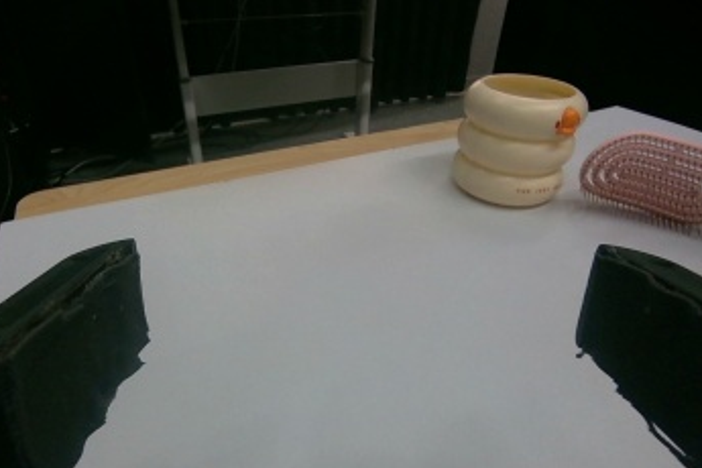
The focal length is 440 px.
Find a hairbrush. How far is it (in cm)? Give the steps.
Pixel: (666, 182)
Edges: (655, 214), (677, 140)
Size in pixels = sqrt((677 - 655)^2 + (214 - 140)^2) = 77 px
Physical size: about 6.3 cm
Depth = focal length * physical size / size in pixels = 440 * 6.3 / 77 = 36.0 cm
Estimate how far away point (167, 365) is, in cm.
25.2
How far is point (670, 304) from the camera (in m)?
0.074
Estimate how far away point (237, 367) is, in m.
0.252
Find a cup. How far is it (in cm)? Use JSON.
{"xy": [521, 141], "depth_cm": 36.8}
